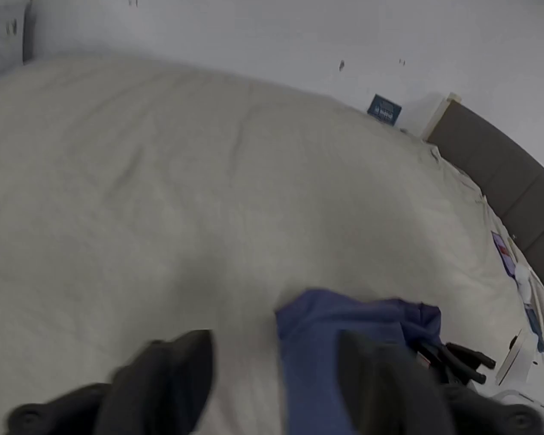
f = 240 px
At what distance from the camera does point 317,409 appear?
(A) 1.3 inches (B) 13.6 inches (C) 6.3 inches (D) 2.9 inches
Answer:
(C) 6.3 inches
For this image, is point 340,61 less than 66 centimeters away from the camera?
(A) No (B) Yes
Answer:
(A) No
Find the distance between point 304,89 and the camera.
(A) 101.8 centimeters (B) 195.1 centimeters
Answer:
(A) 101.8 centimeters
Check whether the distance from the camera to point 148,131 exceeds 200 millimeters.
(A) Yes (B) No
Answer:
(A) Yes
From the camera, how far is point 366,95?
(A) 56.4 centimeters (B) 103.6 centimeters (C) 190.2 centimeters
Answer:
(B) 103.6 centimeters
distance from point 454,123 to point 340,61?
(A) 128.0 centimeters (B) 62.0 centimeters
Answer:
(B) 62.0 centimeters
